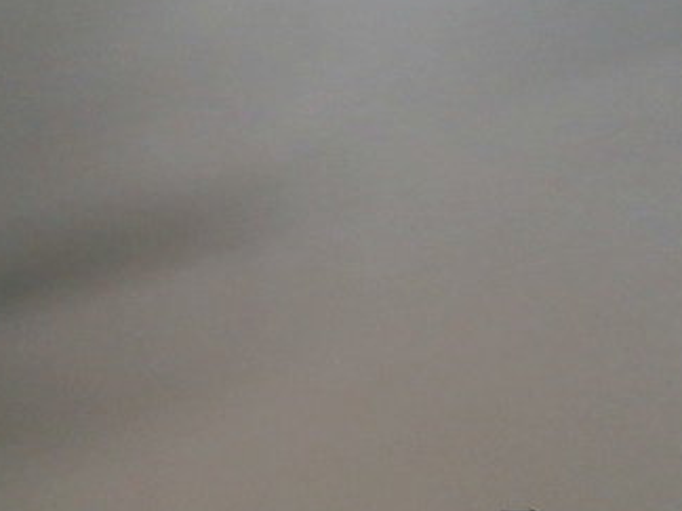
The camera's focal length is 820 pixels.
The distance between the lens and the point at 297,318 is 16 in.
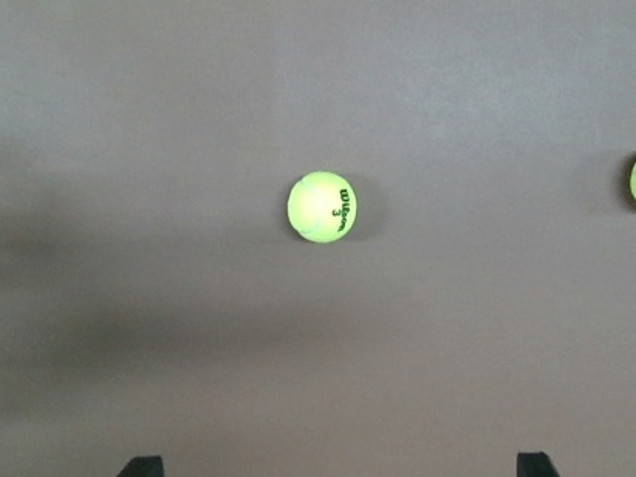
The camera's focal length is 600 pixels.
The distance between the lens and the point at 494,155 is 24 in.
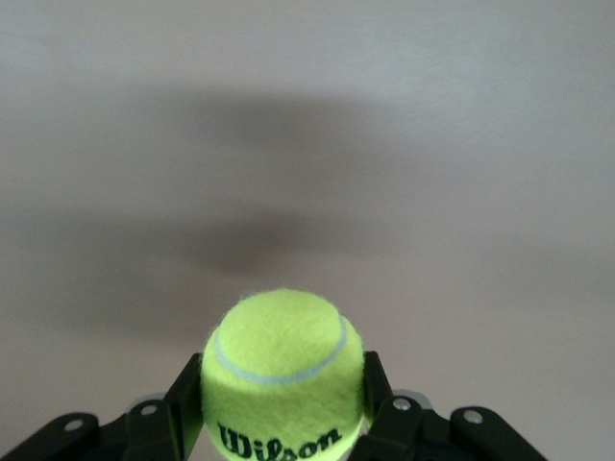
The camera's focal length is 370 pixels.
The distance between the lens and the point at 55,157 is 13 in.
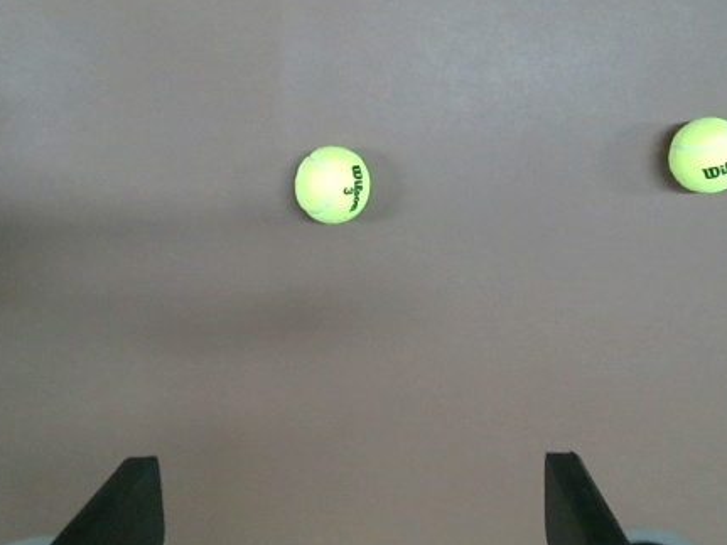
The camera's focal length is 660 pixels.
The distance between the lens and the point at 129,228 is 25 in.
